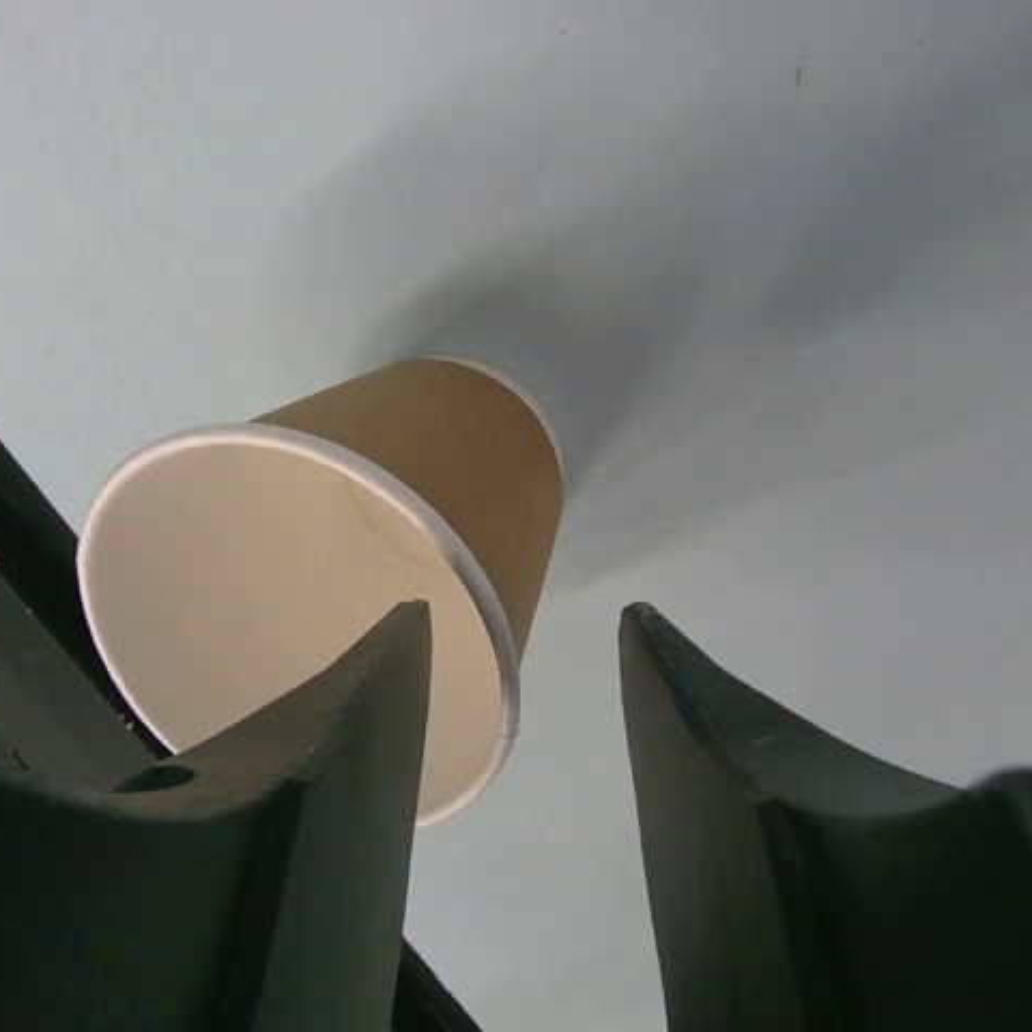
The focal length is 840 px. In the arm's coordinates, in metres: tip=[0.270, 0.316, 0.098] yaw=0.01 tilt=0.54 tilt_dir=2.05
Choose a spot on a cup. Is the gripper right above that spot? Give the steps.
Cup: at (454, 463)
Going straight down, the gripper lands at: (522, 616)
Gap right in the picture: about -0.016 m
Gap up in the picture: about 0.023 m
Picture right, in the arm's axes = (cos(yaw), sin(yaw)) = (cos(0.01), sin(0.01)) = (1.000, 0.010)
Picture up, in the arm's axes = (-sin(yaw), cos(yaw)) = (-0.010, 1.000)
Move = gap right * picture right + gap up * picture up = -0.016 * (1.000, 0.010) + 0.023 * (-0.010, 1.000) = (-0.016, 0.023) m
New position = tip + move = (0.270, 0.316) + (-0.016, 0.023) = (0.254, 0.339) m
Length of the move = sqrt((-0.016)^2 + 0.023^2) = 0.028 m
Lined up (within 0.02 m)? 0.028 >= 0.02, so no
